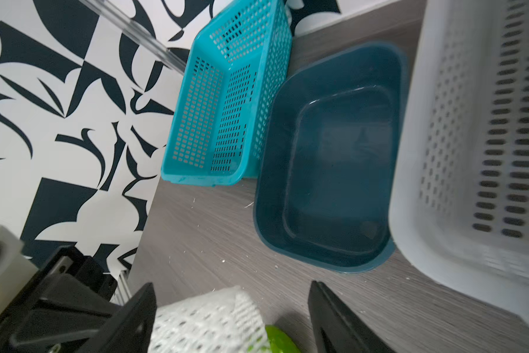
### Compared to the blue tray seen at (322, 199), does the white basket seen at (459, 205) lie to the left or the right in this wrist-camera image?
Options: left | right
right

### Does the white basket seen at (459, 205) lie closer to the camera than the blue tray seen at (322, 199), or farther from it?
Options: farther | closer
closer

